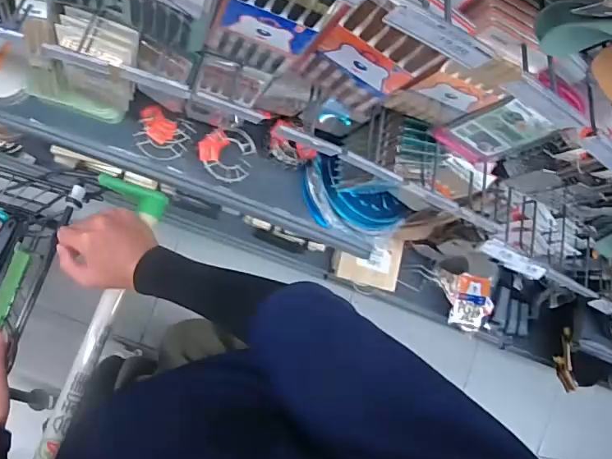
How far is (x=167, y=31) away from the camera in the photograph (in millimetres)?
642

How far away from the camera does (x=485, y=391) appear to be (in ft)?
6.80

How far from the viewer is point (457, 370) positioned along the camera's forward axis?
1.95 metres

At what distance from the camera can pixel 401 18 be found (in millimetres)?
416

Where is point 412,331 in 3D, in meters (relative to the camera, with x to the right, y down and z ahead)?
(0.392, 0.350, 1.757)

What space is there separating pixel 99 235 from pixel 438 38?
400mm

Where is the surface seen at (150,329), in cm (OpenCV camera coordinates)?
(-47.0, 31.0, 148.4)

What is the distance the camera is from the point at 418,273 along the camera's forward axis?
1.67m

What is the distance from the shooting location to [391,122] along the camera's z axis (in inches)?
38.06

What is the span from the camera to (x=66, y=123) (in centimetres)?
106.2

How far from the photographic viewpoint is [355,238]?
4.320 feet

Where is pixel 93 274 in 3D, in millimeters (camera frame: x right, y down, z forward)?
(-229, 51, 517)

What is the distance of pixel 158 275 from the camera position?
53.4 cm
